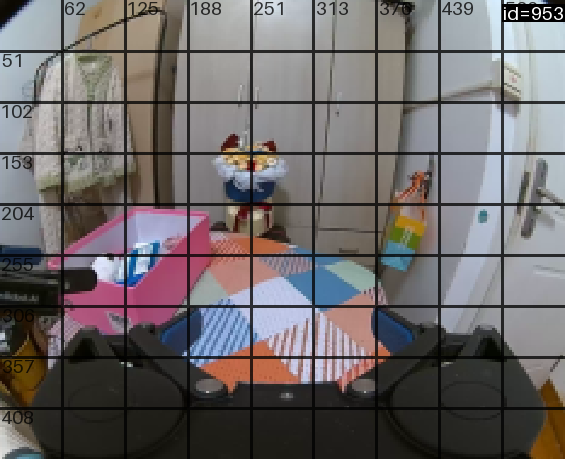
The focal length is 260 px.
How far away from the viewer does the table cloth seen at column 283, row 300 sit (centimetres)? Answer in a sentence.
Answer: The distance from the camera to the table cloth seen at column 283, row 300 comes out to 47.1 cm.
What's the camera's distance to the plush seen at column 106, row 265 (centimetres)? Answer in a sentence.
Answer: From the viewpoint of this photo, the plush seen at column 106, row 265 is 38.7 cm away.
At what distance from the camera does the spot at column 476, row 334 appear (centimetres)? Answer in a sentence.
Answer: The picture puts the spot at column 476, row 334 at a depth of 7.3 cm.
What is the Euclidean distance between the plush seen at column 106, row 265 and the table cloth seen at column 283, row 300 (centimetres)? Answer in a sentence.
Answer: Between the plush seen at column 106, row 265 and the table cloth seen at column 283, row 300, the distance is 32.9 cm.
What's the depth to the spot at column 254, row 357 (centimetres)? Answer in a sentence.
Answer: The distance from the camera to the spot at column 254, row 357 is 34.7 cm.
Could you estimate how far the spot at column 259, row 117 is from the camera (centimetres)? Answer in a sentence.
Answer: The spot at column 259, row 117 is at a depth of 104.1 cm.
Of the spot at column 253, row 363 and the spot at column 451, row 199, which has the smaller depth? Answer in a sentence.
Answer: Of the spot at column 253, row 363 and the spot at column 451, row 199, the camera is closer to the spot at column 253, row 363.
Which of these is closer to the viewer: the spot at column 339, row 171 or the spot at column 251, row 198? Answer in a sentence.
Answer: Depth-wise, of the spot at column 339, row 171 and the spot at column 251, row 198, the nearer is the spot at column 251, row 198.
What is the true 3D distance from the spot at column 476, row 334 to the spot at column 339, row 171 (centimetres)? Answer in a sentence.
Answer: Taking depth into account, the spot at column 476, row 334 and the spot at column 339, row 171 are 115.5 cm apart.
